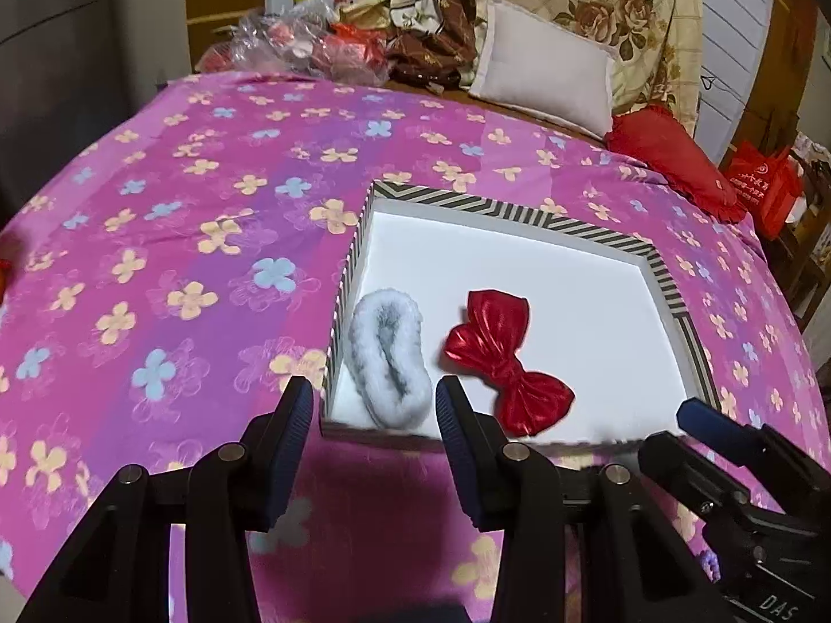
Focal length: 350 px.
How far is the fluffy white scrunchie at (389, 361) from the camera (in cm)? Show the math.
Actual size ≈ 8.1 cm
Edges: (374, 290), (397, 430)
Size in pixels = √((397 − 374)² + (430 − 290)²) = 142 px
Depth = focal length × actual size / size in pixels = 350 × 8.1 / 142 = 20.0 cm
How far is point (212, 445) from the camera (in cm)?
18.6
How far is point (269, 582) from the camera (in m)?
0.14
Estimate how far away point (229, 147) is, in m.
0.42
